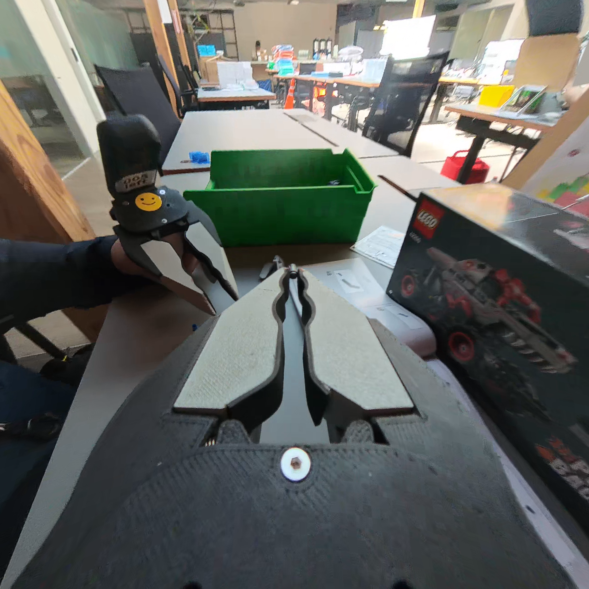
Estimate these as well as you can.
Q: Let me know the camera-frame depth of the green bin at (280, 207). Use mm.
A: 375 millimeters
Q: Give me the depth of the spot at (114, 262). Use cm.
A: 31.3 centimeters
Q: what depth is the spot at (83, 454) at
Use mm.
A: 205 millimeters
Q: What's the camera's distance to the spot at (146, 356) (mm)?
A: 272 millimeters
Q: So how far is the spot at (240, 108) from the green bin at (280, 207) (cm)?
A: 298.0 centimeters
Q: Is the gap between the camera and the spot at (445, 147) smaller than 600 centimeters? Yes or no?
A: yes
